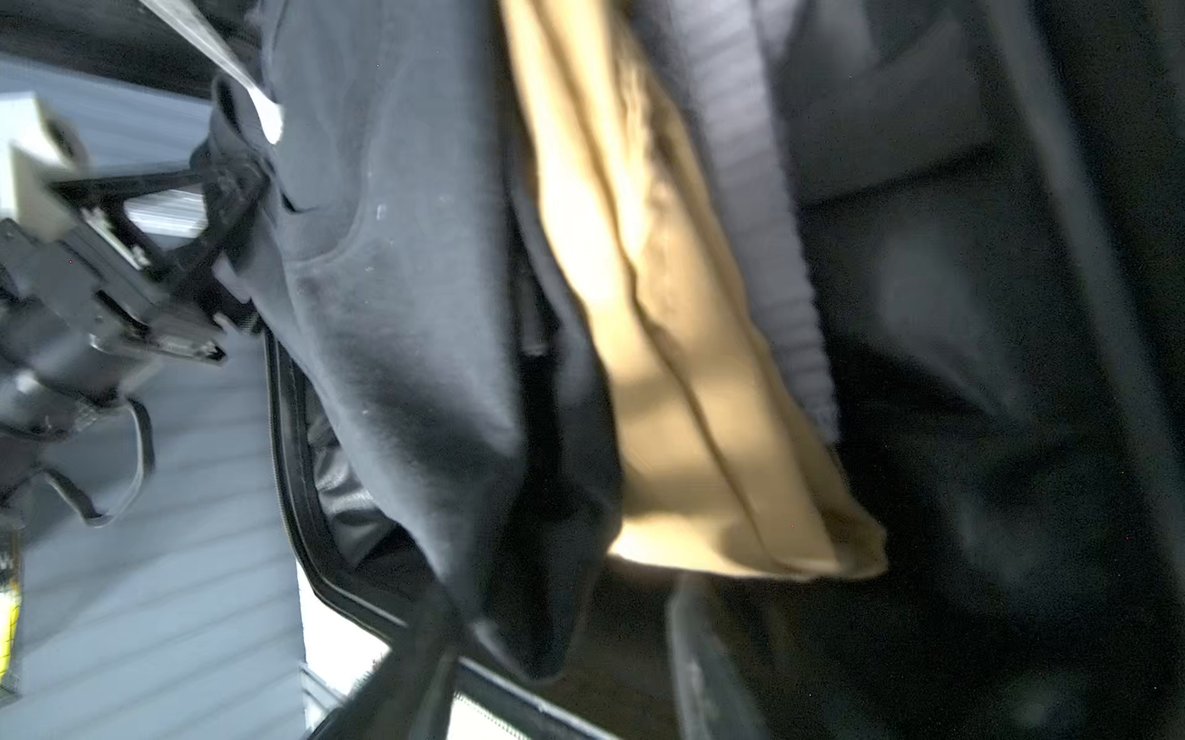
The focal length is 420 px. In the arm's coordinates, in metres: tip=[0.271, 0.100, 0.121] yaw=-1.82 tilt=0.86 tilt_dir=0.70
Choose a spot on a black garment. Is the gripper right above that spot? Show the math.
Black garment: at (384, 263)
Spot straight below the gripper: (566, 598)
Gap right in the image: about -0.058 m
Gap up in the image: about 0.077 m
Image right, in the arm's axes = (cos(yaw), sin(yaw)) = (cos(-1.82), sin(-1.82)) = (-0.247, -0.969)
Image up, in the arm's axes = (-sin(yaw), cos(yaw)) = (0.969, -0.247)
Move = gap right * image right + gap up * image up = -0.058 * (-0.247, -0.969) + 0.077 * (0.969, -0.247) = (0.089, 0.037) m
New position = tip + move = (0.271, 0.100) + (0.089, 0.037) = (0.360, 0.137) m
Distance to move = sqrt(0.089^2 + 0.037^2) = 0.096 m
Lined up (within 0.02 m)? 0.096 >= 0.02, so no
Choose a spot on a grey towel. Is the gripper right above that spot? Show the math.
Grey towel: at (701, 39)
Spot straight below the gripper: (566, 598)
Gap right in the image: about 0.016 m
Gap up in the image: about 0.126 m
Image right, in the arm's axes = (cos(yaw), sin(yaw)) = (cos(-1.82), sin(-1.82)) = (-0.247, -0.969)
Image up, in the arm's axes = (-sin(yaw), cos(yaw)) = (0.969, -0.247)
Move = gap right * image right + gap up * image up = 0.016 * (-0.247, -0.969) + 0.126 * (0.969, -0.247) = (0.118, -0.047) m
New position = tip + move = (0.271, 0.100) + (0.118, -0.047) = (0.389, 0.053) m
Distance to move = sqrt(0.118^2 + (-0.047)^2) = 0.127 m
Lined up (within 0.02 m)? 0.127 >= 0.02, so no
